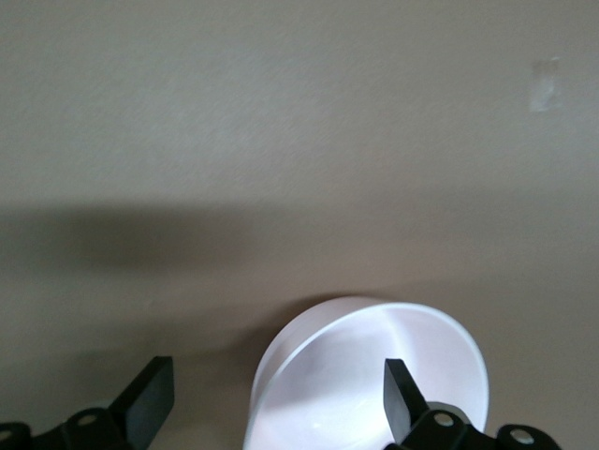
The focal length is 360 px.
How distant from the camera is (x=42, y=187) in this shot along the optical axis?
14.8 centimetres

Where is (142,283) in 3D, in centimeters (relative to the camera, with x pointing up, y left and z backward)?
(-2.5, 7.3, -16.5)

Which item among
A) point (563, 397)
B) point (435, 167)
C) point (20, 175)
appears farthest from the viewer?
point (563, 397)

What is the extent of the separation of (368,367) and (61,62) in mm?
206

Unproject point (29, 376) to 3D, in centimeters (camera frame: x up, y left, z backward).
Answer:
(-6.4, 11.8, -15.6)

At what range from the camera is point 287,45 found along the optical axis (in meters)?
0.17

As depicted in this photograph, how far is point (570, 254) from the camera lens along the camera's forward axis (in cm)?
24.2

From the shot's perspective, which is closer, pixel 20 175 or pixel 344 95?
pixel 20 175

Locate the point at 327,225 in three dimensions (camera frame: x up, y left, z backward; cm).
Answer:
(0.2, -1.3, -18.7)

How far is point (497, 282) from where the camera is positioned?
226 millimetres

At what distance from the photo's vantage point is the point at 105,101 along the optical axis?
15.1 cm

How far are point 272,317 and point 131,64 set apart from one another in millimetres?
132

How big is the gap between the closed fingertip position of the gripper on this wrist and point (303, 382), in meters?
0.04

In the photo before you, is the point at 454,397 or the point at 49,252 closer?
the point at 49,252

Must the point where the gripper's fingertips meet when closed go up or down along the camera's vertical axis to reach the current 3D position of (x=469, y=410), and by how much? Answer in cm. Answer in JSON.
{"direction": "down", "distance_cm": 3.0}

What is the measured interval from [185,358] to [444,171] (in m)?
0.17

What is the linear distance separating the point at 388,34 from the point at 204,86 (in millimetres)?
97

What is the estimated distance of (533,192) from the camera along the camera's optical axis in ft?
0.74

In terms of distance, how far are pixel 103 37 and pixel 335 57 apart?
10.2cm

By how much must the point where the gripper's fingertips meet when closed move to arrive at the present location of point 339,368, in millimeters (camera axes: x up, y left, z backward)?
(-15, -31, -36)

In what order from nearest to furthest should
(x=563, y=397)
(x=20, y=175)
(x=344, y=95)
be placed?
(x=20, y=175) < (x=344, y=95) < (x=563, y=397)

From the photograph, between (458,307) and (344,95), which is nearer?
(344,95)

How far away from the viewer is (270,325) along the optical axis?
0.19 metres

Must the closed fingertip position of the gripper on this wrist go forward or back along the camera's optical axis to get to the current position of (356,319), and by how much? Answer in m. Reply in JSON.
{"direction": "forward", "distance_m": 0.034}

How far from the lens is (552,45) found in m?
0.21

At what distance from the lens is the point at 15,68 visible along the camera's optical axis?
0.14 meters

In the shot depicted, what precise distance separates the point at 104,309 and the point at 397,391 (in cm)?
12.9
